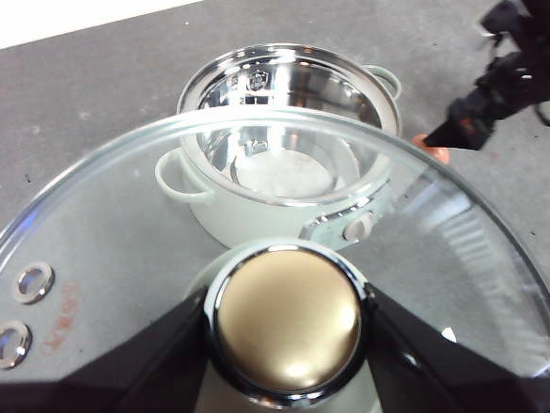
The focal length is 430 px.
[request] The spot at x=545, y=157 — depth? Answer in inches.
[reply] 24.4 in
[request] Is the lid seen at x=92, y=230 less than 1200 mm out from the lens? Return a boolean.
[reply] True
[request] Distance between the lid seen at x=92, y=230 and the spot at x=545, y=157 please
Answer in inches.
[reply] 24.7 in
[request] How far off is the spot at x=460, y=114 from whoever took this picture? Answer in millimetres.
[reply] 468 mm
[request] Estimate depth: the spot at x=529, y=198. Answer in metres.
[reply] 0.576 m
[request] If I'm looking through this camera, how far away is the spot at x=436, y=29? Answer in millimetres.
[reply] 780 mm
